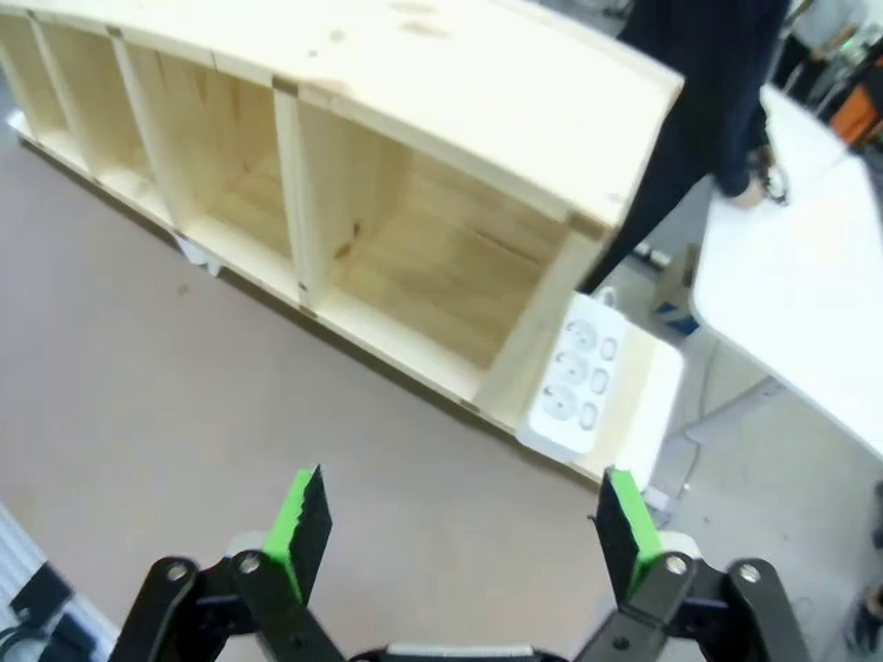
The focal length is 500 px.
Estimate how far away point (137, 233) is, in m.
0.575
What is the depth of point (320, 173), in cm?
35.5
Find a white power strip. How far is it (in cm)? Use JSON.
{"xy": [559, 426], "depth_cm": 45.6}
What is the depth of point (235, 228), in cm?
52.0
